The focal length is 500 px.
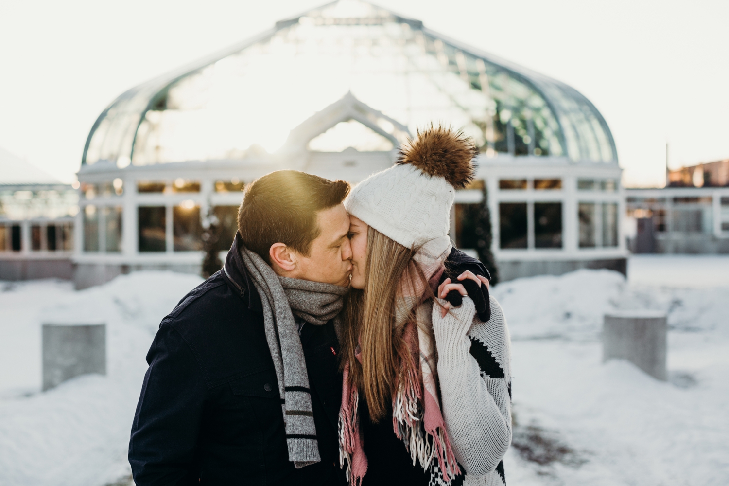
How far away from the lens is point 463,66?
54.7 feet

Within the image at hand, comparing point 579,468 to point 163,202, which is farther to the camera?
point 163,202

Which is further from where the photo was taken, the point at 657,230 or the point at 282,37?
the point at 657,230

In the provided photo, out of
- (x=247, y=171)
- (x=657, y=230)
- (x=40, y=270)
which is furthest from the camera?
(x=657, y=230)

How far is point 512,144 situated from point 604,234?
443 centimetres

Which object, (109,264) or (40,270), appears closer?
(109,264)

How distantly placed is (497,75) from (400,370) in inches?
652

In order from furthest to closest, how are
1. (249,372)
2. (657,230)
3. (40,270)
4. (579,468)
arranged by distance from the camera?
(657,230), (40,270), (579,468), (249,372)

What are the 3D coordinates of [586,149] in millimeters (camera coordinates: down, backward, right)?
(-3110, -16547, 7411)

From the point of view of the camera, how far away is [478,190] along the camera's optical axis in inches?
627

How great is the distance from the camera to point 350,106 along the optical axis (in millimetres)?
13617

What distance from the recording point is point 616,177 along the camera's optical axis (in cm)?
1692

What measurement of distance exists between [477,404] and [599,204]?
16.8m

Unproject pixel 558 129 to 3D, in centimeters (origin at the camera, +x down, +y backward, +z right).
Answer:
(-365, -1600, 626)

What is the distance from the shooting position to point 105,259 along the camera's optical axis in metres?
16.6

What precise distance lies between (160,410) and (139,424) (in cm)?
10

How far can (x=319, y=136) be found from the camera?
14422 millimetres

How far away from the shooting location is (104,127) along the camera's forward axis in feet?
57.1

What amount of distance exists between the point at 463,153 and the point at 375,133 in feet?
42.4

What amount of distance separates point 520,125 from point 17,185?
23289 millimetres

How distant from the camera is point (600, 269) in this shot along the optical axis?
52.8 ft

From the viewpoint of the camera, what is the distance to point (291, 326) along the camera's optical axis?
1788 mm

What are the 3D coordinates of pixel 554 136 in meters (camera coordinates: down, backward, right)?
(-3.46, -16.12, 6.18)
